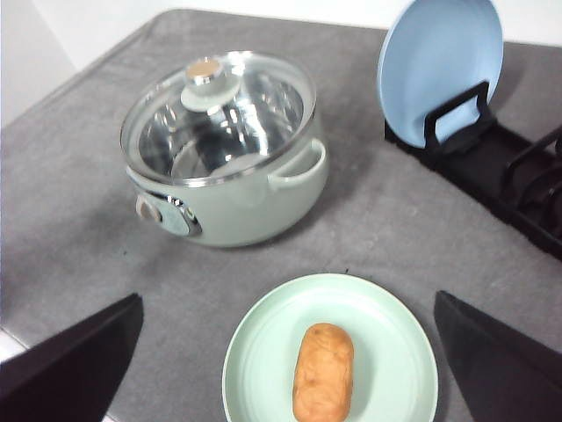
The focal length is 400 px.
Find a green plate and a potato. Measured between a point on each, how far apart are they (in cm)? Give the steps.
Green plate: pixel (395, 368), depth ~ 38.0 cm
Potato: pixel (322, 386), depth ~ 33.8 cm
Difference in the image plane ~ 7.3 cm
Depth difference = 38.0 - 33.8 = 4.2 cm
Total distance = sqrt(difference in the image plane**2 + depth difference**2) = sqrt(7.3**2 + 4.2**2) = 8.4 cm
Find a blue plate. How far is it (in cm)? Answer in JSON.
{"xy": [443, 46], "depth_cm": 51.0}
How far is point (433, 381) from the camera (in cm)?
35.6
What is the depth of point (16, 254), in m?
0.571
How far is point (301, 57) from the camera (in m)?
0.769
